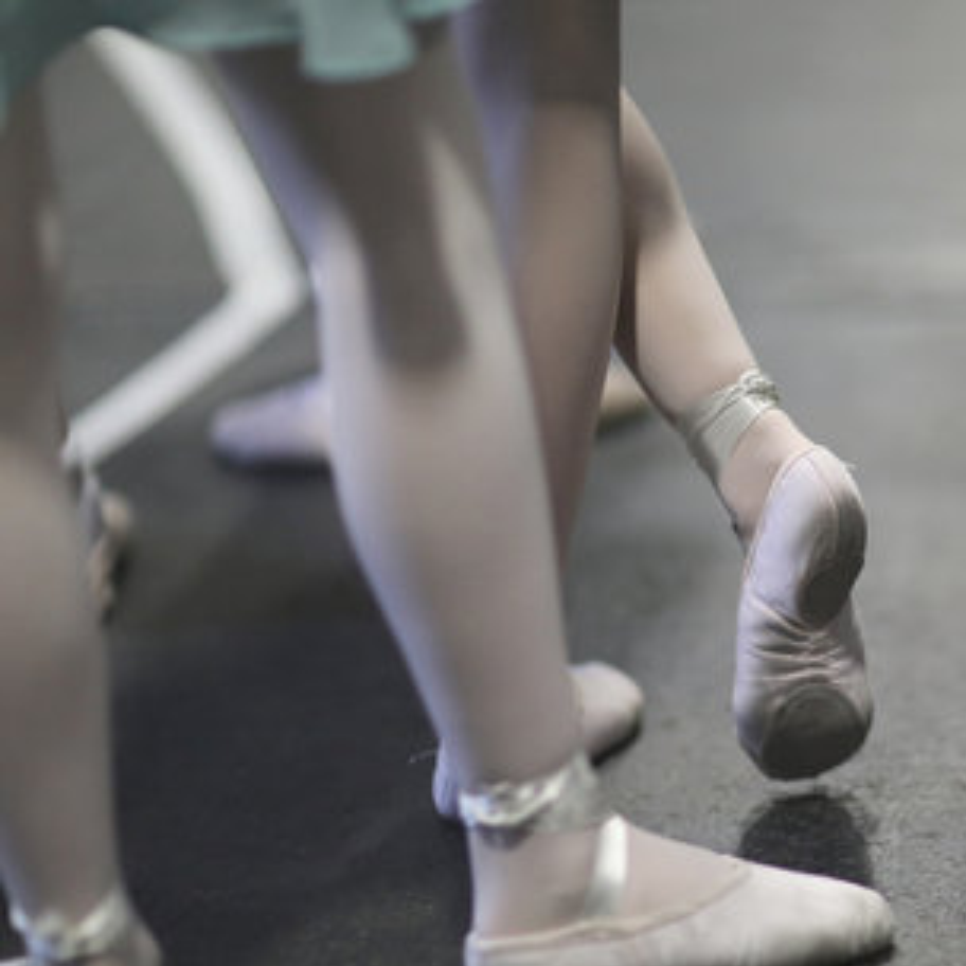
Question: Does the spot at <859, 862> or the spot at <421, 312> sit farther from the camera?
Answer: spot at <859, 862>

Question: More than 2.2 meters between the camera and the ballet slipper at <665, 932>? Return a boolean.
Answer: False

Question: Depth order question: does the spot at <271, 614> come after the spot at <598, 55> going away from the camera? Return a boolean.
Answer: True

